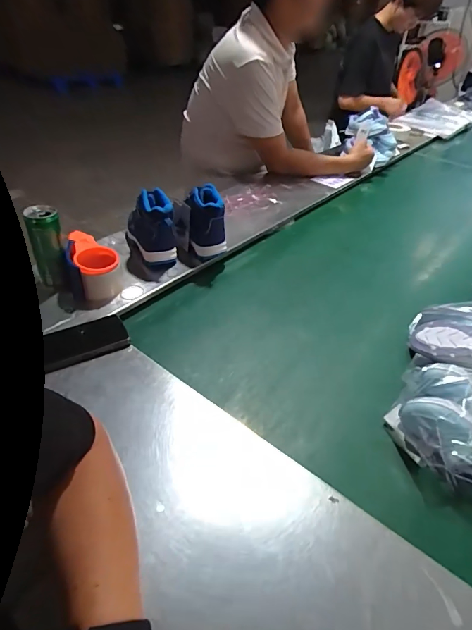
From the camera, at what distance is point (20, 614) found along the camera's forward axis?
17.77 inches

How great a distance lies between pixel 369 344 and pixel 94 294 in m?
0.538

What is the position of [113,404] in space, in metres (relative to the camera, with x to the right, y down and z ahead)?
(-0.177, 0.128, 0.566)

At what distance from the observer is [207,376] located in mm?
650

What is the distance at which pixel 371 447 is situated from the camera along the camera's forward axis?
22.58 inches

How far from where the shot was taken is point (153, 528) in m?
0.436

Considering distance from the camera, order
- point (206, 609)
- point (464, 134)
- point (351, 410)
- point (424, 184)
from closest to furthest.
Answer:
point (206, 609), point (351, 410), point (424, 184), point (464, 134)

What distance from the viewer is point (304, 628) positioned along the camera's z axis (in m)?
0.375

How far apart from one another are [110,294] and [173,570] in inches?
19.79

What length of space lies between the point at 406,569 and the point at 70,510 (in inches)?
13.96

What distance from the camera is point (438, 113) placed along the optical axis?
6.909ft

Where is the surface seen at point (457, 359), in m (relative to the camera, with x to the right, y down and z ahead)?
(0.366, 0.073, 0.649)

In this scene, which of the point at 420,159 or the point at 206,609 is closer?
the point at 206,609

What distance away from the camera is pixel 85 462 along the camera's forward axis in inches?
15.88

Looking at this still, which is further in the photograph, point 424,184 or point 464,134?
point 464,134

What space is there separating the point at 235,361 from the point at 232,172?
0.909 metres

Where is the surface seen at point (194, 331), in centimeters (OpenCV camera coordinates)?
(-7.7, 3.1, 73.6)

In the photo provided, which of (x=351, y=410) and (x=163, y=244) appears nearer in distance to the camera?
(x=351, y=410)

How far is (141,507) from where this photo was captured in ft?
1.489

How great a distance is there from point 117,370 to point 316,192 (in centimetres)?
93.0

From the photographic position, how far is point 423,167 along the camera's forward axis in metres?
1.674

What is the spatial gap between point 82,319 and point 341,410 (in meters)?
0.466

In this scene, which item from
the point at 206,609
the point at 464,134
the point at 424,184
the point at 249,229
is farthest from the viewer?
the point at 464,134
